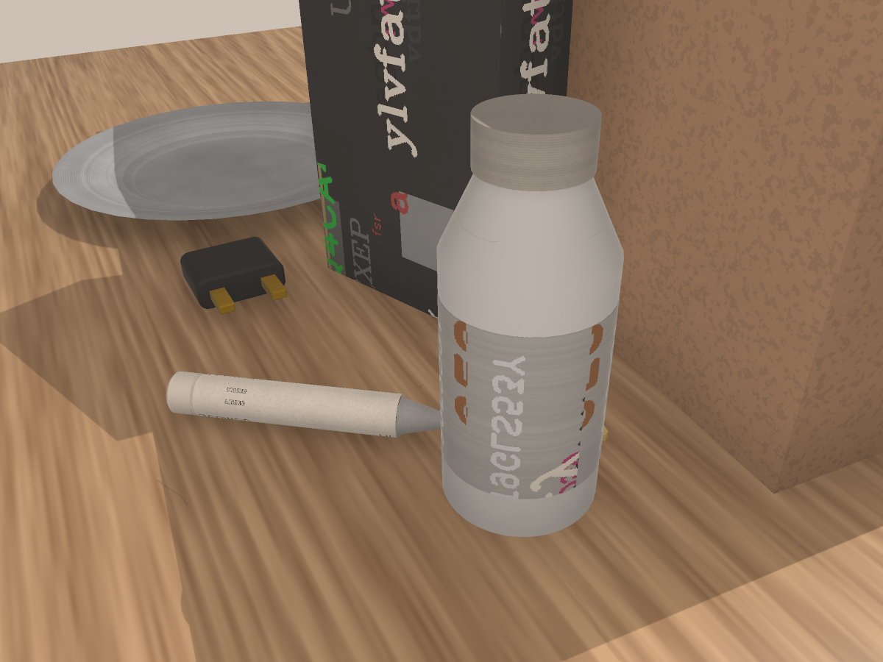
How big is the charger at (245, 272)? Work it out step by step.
True size: about 3.9 cm
Edges: (190, 287), (281, 264)
Apparent size = sqrt((281 - 190)^2 + (287 - 264)^2) = 94 px
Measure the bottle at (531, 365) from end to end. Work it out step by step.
True size: about 12.0 cm
Edges: (527, 94), (534, 535)
Apparent size = sqrt((534 - 527)^2 + (535 - 94)^2) = 441 px
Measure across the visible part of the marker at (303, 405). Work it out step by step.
True size: about 1.4 cm
Edges: (301, 427), (306, 383)
Apparent size = sqrt((306 - 301)^2 + (427 - 383)^2) = 44 px
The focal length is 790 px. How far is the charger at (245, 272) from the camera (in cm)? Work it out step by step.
Distance from the camera = focal length * true size / apparent size = 790 * 3.9 / 94 = 32.8 cm
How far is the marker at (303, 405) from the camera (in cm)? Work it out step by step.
Distance from the camera = focal length * true size / apparent size = 790 * 1.4 / 44 = 25.1 cm
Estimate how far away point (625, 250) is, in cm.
27.9
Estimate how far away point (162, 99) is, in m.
0.59
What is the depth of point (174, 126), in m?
0.50
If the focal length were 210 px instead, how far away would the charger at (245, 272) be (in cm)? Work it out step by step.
Distance from the camera = focal length * true size / apparent size = 210 * 3.9 / 94 = 8.7 cm
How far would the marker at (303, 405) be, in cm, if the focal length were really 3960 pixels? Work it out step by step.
Distance from the camera = focal length * true size / apparent size = 3960 * 1.4 / 44 = 126.0 cm
